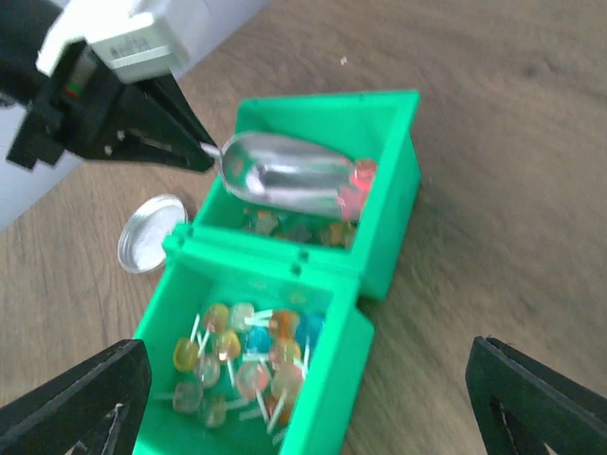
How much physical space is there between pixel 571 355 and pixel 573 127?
0.511ft

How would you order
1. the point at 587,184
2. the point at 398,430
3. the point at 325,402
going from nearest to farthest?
the point at 325,402 < the point at 398,430 < the point at 587,184

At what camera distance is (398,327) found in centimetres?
23.9

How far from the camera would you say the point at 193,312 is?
11.76 inches

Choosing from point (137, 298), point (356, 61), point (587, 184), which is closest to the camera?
point (587, 184)

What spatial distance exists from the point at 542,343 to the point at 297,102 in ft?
0.701

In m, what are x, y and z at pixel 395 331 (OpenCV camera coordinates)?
(0.060, 0.067, 0.239)

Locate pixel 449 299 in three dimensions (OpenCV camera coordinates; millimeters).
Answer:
(94, 45, 234)

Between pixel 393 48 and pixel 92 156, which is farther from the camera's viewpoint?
pixel 393 48

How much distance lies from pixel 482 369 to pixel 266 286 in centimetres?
16.5

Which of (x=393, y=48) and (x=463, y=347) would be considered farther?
(x=393, y=48)

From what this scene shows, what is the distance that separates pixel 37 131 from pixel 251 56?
35.3 cm

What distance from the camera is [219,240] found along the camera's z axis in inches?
9.07

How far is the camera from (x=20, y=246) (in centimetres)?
49.0

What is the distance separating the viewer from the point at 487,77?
0.304 meters

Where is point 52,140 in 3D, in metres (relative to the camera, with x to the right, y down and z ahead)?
(-0.123, -0.043, 0.180)

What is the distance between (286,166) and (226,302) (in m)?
0.120

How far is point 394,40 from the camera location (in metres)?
0.374

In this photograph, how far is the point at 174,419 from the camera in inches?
9.95

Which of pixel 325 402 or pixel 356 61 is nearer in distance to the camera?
pixel 325 402

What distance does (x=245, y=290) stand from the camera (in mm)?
290

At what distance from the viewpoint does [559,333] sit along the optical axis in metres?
0.201
